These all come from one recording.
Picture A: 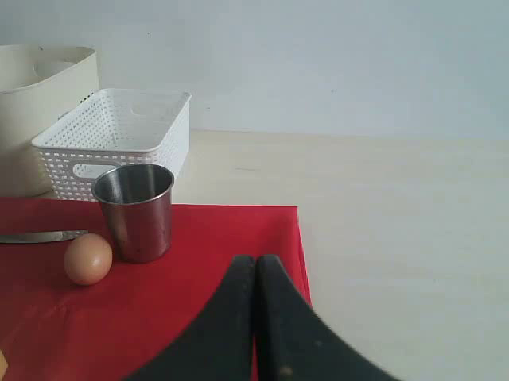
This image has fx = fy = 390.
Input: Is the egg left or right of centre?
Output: left
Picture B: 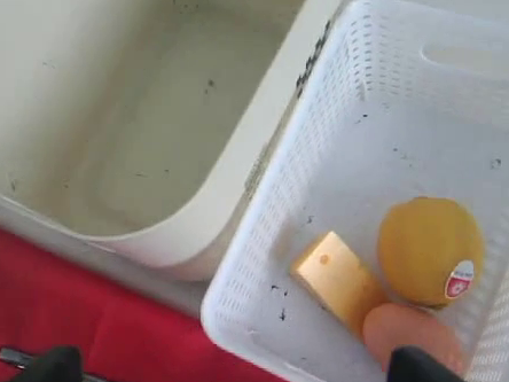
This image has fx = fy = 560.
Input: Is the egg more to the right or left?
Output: right
